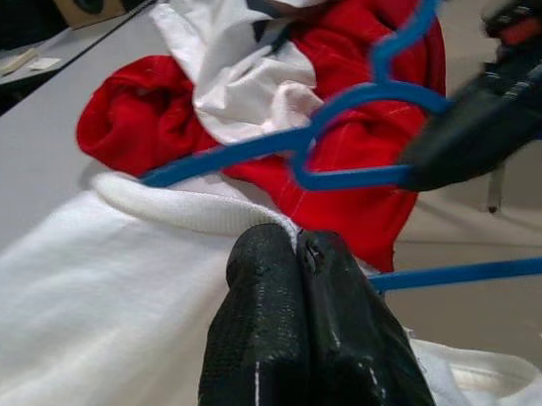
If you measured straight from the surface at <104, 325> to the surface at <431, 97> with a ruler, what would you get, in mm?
About 146 mm.

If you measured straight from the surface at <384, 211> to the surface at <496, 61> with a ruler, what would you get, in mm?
About 113 mm.

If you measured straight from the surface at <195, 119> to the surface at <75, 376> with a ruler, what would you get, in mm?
About 296 mm.

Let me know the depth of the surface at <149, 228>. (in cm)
About 10.9 cm.

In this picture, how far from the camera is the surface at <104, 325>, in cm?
About 10.7 cm.

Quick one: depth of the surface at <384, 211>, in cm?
About 25.9 cm.

